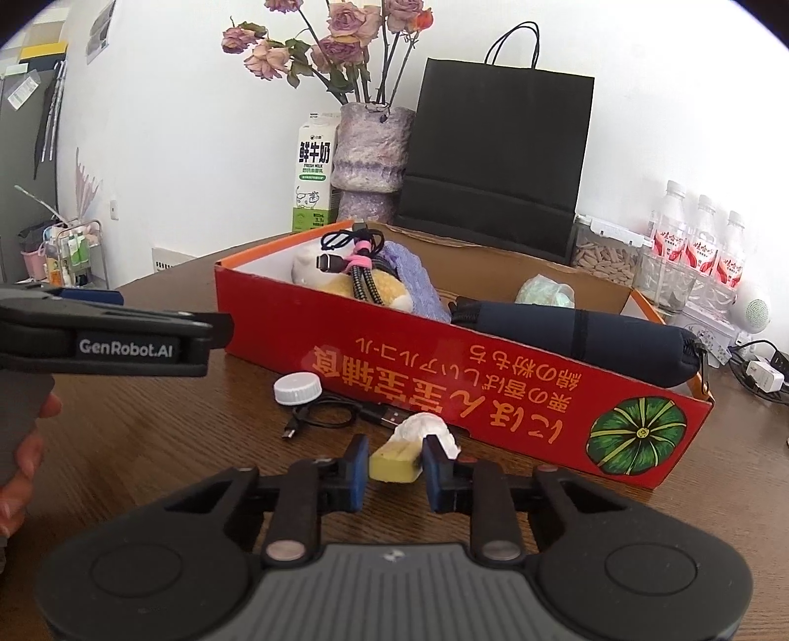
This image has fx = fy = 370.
Would the white cap near (300, 388) need a longer hook than the small yellow block near (395, 461) to pull it in to the camera? Answer: Yes
To put the red cardboard box near (538, 404) at the image centre by sliding the object itself, should it move left or right? Answer: Left
